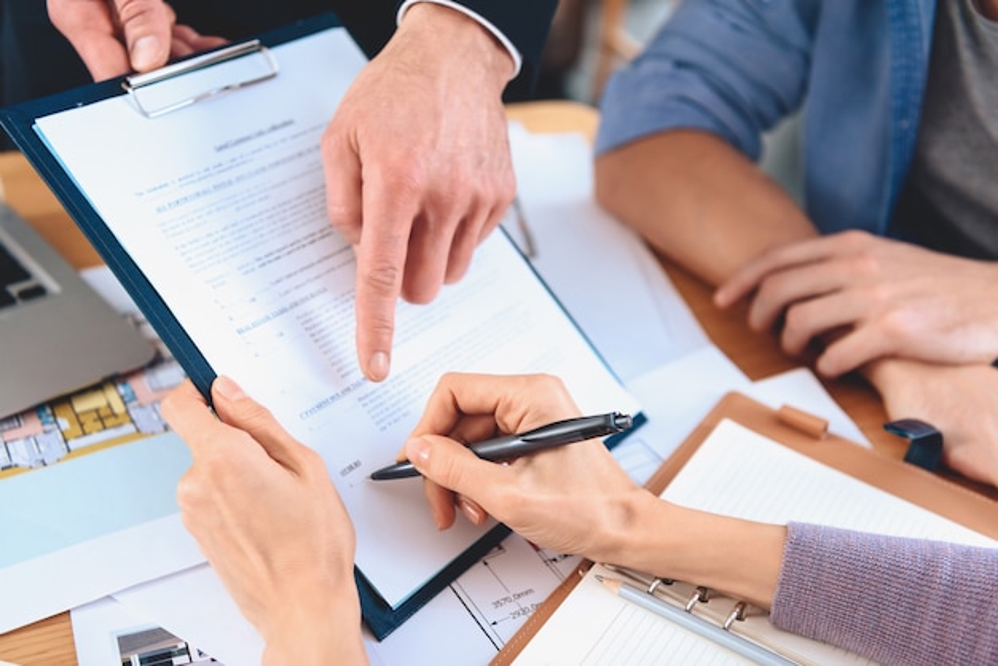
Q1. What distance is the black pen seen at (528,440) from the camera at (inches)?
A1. 21.6 inches

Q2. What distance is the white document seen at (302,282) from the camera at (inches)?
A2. 24.0 inches

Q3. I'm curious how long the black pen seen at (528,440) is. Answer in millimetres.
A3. 115 millimetres

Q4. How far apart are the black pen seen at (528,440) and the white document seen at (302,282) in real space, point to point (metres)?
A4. 0.142 metres

